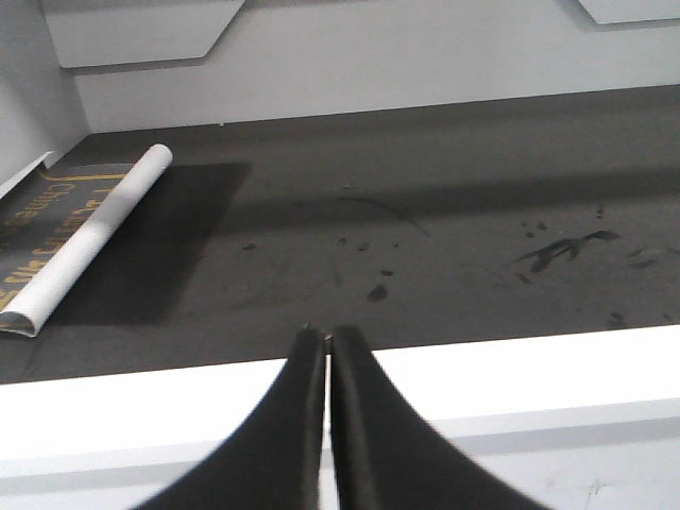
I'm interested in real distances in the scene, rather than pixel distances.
From the point at (510,240) to the point at (67,118) it is 770 mm.
Of the point at (67,118) and the point at (46,403), the one nearer the lens is the point at (46,403).
Straight-line distance, the point at (273,456) to the point at (670,204): 640 mm.
From the viewpoint of this photo, the point at (670,204) is 575 mm away.
Between the point at (333,412) and the point at (137,266), the one that lies farther from the camera is the point at (137,266).
In this image, the depth of the point at (510,240) is roughly 531 mm.
In this image, the depth of the point at (273,456) is roughly 69 mm.
The real-world distance between the point at (137,266) and the point at (333,412) is approximately 481 mm.
